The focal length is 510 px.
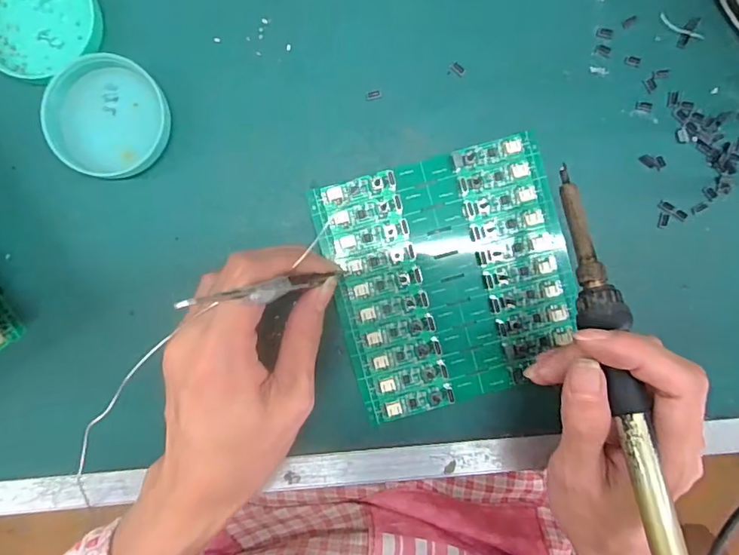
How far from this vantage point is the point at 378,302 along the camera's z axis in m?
0.289

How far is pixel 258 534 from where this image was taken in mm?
426

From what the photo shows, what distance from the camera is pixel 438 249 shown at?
0.949ft

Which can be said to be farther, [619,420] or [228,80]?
[228,80]

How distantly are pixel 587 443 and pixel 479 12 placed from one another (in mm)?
239

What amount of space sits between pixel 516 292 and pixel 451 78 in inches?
5.05

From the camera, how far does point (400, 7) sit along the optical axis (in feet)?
0.950

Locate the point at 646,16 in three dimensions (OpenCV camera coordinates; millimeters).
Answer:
(159, -150, 289)

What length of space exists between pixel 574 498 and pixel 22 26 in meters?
0.381

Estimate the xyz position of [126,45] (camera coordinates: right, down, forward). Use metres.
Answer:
(-0.136, -0.130, 0.283)

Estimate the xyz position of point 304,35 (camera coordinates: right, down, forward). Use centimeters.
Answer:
(-3.7, -13.8, 28.8)

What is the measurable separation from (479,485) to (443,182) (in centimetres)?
27.2

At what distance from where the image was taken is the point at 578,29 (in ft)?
0.955

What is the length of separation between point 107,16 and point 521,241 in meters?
0.266

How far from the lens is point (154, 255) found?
0.942ft

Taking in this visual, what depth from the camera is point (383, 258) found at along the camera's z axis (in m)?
0.288

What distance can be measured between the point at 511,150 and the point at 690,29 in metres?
0.126

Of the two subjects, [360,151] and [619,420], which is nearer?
[619,420]

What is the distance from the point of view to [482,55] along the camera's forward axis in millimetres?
291

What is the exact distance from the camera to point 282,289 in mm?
209

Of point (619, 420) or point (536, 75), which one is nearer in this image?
point (619, 420)
